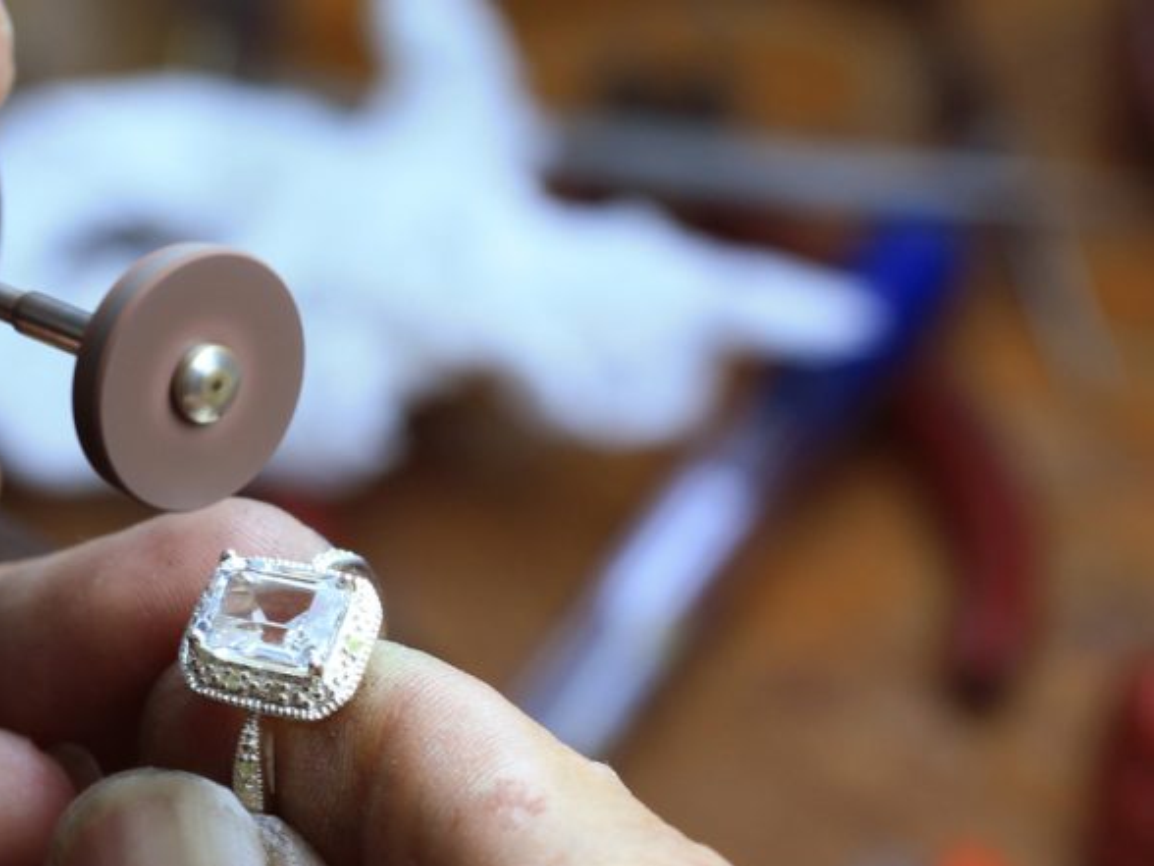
A string stretched from the silver ring at x=281, y=649 to the clear gemstone at x=277, y=619 would measure 0.5cm.
